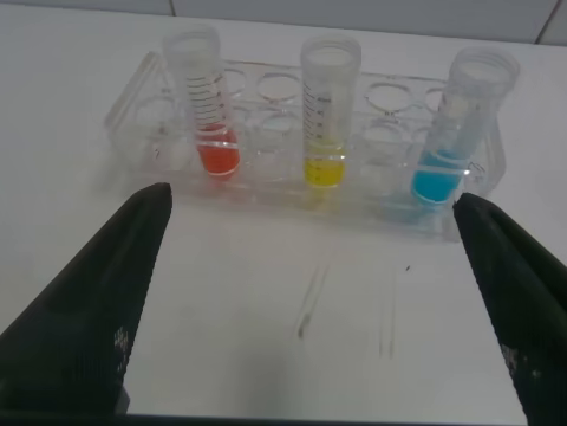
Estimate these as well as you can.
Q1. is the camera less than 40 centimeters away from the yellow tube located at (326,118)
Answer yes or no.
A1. Yes

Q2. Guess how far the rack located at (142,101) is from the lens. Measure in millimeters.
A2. 359 millimeters

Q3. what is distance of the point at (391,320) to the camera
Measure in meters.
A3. 0.238 meters

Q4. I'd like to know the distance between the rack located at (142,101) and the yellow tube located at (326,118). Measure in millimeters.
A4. 216 millimeters

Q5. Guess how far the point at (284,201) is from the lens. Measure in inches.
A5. 11.5 inches

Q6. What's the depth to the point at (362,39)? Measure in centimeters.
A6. 41.1 centimeters

